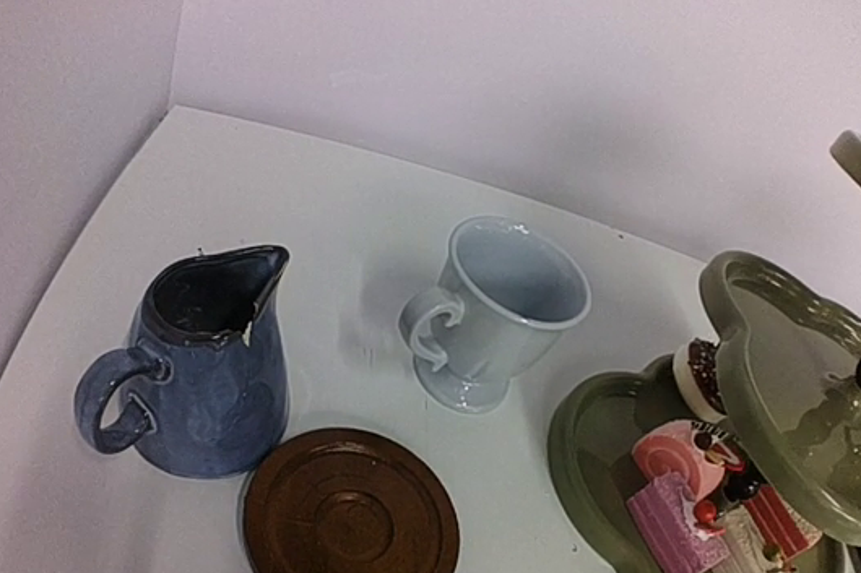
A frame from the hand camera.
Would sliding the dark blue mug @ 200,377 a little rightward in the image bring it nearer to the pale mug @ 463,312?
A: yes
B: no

A

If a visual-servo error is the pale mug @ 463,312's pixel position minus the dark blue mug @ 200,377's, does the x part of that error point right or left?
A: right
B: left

A

